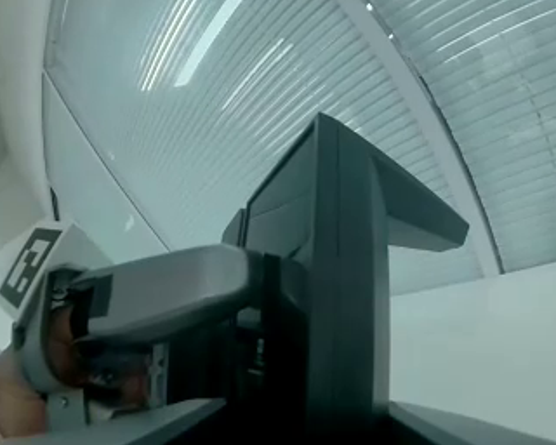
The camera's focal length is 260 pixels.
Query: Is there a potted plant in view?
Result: No, there is no potted plant in view.
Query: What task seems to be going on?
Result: A gripper seems to be reaching for or handling a dark grey, angular object, though the exact task isn't clear.
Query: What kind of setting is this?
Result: An indoor room with window blinds
Query: Camera-to-spot @ 336,364 range (meters)?
Result: Depth: 0.080m.
